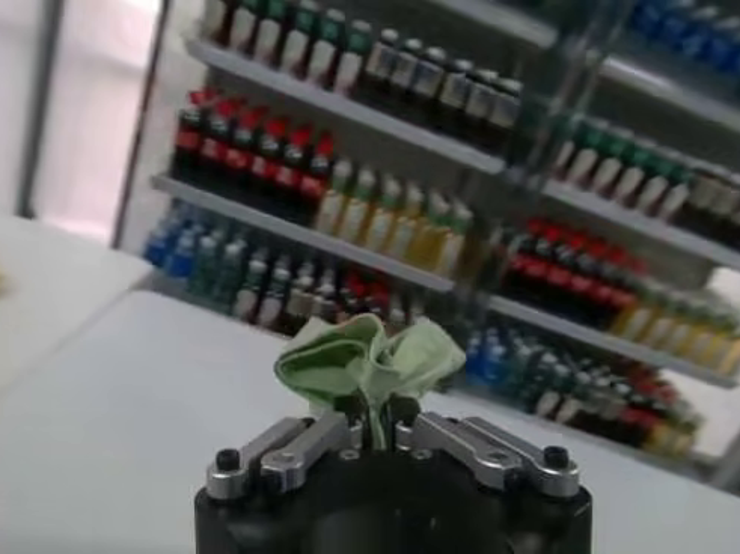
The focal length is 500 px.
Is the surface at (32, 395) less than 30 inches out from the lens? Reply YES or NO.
YES
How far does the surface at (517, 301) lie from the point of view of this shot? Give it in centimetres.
Roughly 148.2 centimetres
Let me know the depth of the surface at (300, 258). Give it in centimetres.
Roughly 162.3 centimetres
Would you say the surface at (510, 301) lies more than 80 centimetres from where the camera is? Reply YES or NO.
YES
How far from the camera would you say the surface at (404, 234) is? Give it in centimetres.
Roughly 142.4 centimetres
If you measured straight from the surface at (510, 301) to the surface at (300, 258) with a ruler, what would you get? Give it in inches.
Roughly 26.2 inches
